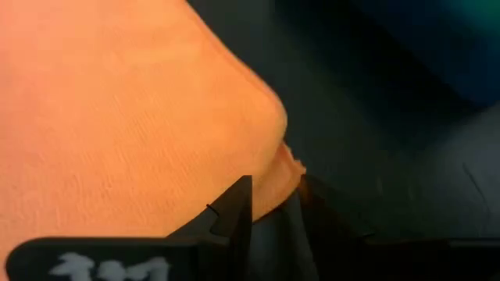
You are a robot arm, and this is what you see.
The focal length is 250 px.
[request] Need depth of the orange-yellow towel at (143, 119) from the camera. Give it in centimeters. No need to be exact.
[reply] about 14 centimeters
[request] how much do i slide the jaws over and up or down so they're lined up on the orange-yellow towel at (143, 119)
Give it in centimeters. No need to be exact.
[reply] 7 centimeters left, 2 centimeters up
